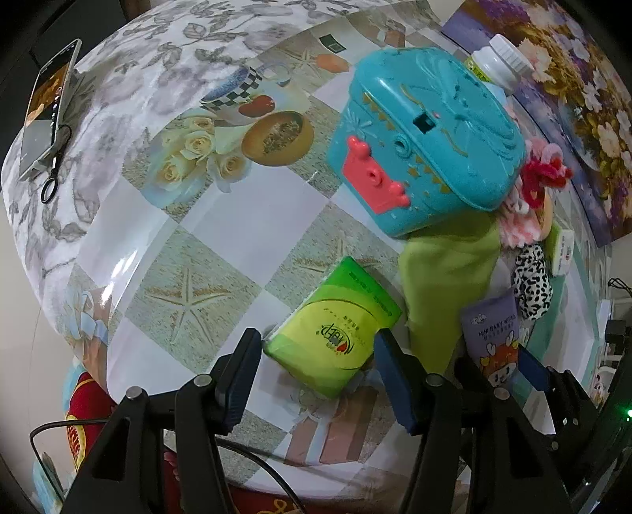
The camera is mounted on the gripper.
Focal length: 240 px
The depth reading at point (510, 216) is 12.6 centimeters.
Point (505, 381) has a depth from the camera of 14.8 centimeters.
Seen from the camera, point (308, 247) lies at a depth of 14.1 centimeters.
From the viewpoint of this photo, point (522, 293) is 15.9 centimeters away.
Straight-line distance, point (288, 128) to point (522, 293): 23.7 centimeters.
